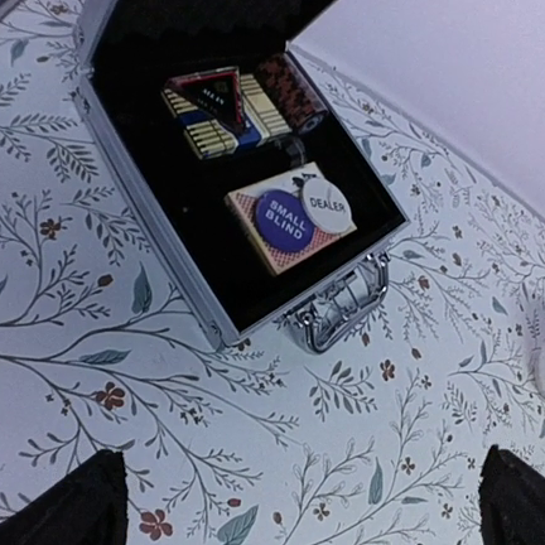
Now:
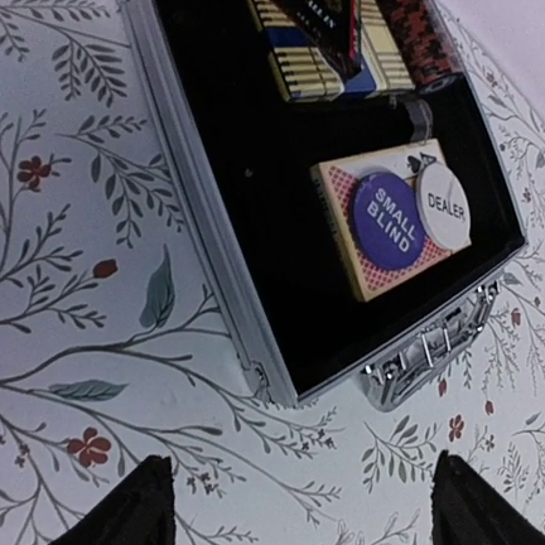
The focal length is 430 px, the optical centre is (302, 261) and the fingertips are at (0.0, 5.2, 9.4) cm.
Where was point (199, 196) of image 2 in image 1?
[158, 228]
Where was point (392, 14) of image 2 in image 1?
[267, 82]
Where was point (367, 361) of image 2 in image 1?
[284, 308]
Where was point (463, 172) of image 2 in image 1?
[340, 180]
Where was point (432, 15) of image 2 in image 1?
[295, 75]
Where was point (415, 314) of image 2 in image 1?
[316, 277]
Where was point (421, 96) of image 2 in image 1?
[299, 135]
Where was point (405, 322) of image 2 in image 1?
[309, 282]
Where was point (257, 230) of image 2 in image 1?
[196, 240]
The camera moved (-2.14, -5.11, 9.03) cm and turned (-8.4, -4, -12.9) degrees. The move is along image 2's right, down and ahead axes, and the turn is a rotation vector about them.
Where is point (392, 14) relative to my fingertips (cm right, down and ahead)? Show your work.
In image 1: (267, 82)
Lens distortion: too large to triangulate
Depth by eye ≈ 22.8 cm
Right of the camera ≈ 5.5 cm
Down from the camera ≈ -15.0 cm
From the fingertips = (right, down, depth) − fingertips = (5.5, -15.0, 22.8) − (0.0, 5.2, 9.4) = (5.5, -20.2, 13.4) cm
Would closing now pinch that exact spot? no
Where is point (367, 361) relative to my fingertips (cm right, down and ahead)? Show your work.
In image 1: (284, 308)
Lens distortion: small
With the camera's turn undone = (284, 308) rotated by (8.4, 4, 12.9) degrees = (311, 243)
Parallax in y = 243 − 361 = -118 px
Pixels from centre = 243 − 261 = -18 px
Depth = (focal length × move down − pixels from centre × move ahead) / parallax = (430 × (-5.11) − (-18) × 9.03) / (-118) = (-2197.3 − (-162.54)) / (-118) = -2034.76 / (-118) = 17.2 cm
Right of the camera = (x − centre x) × depth / focal length = (367 − 302) × 17.2 / 430 = 2.6 cm
Down from the camera = (y − centre y) × depth / focal length = (361 − 261) × 17.2 / 430 = 4.0 cm
From the fingertips = (right, down, depth) − fingertips = (2.6, 4.0, 17.2) − (0.0, 5.2, 9.4) = (2.6, -1.2, 7.8) cm
Would closing now pinch that exact spot? no
